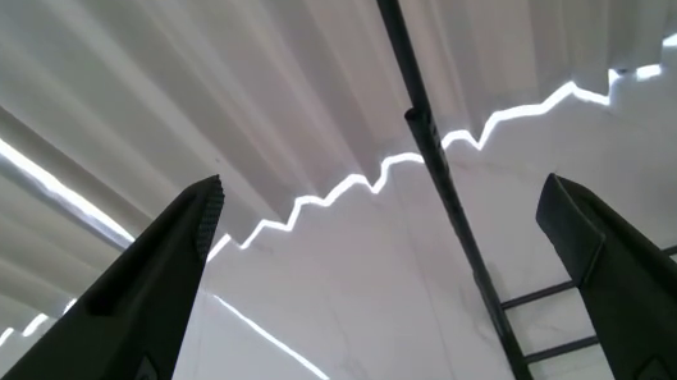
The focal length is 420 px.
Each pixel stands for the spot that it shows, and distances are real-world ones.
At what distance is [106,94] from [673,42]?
68.90 inches

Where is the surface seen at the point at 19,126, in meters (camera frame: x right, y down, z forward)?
(-0.874, -0.176, 1.153)

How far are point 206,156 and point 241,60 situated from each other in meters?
0.360

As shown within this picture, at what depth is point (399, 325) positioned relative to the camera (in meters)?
1.135

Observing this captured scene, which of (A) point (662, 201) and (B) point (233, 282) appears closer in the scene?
(A) point (662, 201)

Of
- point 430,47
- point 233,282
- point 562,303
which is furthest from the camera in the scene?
point 233,282

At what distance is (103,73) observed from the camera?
109.8cm

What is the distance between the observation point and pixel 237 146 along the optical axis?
1360 mm

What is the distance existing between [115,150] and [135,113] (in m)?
0.156

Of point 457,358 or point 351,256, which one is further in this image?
point 351,256

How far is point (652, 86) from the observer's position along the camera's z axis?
1.286 meters

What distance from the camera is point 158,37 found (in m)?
1.065

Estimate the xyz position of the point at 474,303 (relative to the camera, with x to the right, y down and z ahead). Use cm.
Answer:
(35.9, 30.3, 108.8)

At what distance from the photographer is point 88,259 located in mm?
1587

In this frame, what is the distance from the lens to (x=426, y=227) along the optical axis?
1310 millimetres

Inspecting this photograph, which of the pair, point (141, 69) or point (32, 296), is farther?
point (32, 296)

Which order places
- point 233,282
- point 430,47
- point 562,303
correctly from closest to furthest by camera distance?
point 562,303, point 430,47, point 233,282

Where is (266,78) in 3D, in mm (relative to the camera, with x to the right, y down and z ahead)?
(-206, -319, 1209)

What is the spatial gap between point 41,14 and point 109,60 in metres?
0.161

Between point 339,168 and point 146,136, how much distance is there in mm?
640

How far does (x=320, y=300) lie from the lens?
1.294 metres

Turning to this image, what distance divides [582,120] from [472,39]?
0.449 meters

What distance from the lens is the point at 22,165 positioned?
1.234 m
